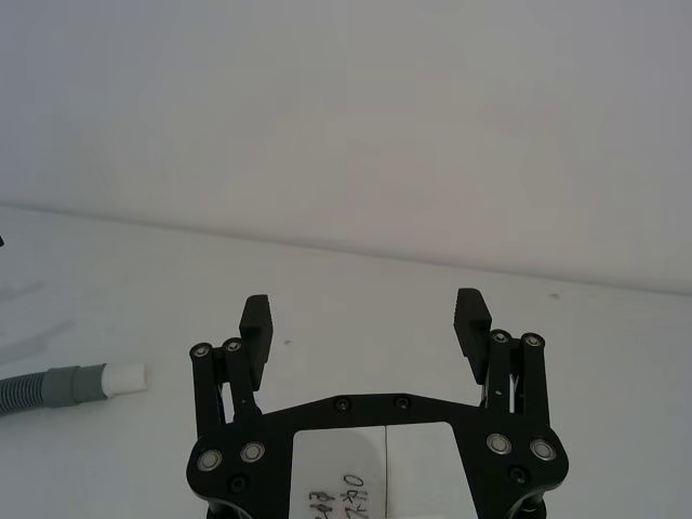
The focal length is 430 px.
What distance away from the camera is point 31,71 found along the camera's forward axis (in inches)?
16.87

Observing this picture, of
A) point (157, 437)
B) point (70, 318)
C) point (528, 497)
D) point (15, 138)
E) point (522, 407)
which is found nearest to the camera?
point (528, 497)

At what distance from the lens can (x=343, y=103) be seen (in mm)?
402

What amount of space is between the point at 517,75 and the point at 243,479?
379 millimetres

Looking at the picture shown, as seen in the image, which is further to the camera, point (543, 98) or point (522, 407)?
point (543, 98)

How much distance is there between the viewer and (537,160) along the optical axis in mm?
402

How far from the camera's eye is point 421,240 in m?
0.468

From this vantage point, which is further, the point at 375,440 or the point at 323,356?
the point at 323,356

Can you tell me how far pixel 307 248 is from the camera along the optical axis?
0.473 m

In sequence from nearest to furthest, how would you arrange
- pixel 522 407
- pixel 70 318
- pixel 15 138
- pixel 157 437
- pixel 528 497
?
pixel 528 497, pixel 522 407, pixel 157 437, pixel 70 318, pixel 15 138

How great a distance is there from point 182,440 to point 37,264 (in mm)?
276

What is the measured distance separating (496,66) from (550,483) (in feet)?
1.156

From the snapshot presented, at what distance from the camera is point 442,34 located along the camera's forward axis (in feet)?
1.164

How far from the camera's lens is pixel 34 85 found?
43.7 centimetres

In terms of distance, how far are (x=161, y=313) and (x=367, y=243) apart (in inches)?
8.82

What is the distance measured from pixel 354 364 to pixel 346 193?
0.194 meters

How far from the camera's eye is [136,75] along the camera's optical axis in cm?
41.7

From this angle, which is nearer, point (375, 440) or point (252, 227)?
point (375, 440)

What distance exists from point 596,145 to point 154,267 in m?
0.441

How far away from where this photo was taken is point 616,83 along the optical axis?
0.356 m

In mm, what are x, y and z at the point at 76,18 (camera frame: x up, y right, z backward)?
(226, -255, -395)

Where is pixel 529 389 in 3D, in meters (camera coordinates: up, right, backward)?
(-0.041, 0.057, -0.132)

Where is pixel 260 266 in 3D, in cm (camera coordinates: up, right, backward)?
(-0.7, -9.1, -44.0)
